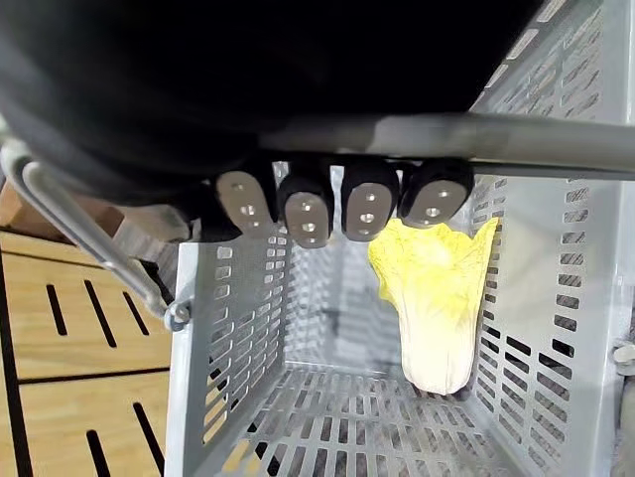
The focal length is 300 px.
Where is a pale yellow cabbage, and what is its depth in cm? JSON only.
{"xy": [435, 305], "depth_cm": 27.9}
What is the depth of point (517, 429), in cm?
21.2
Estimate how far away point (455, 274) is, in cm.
27.7
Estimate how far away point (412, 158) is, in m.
0.069
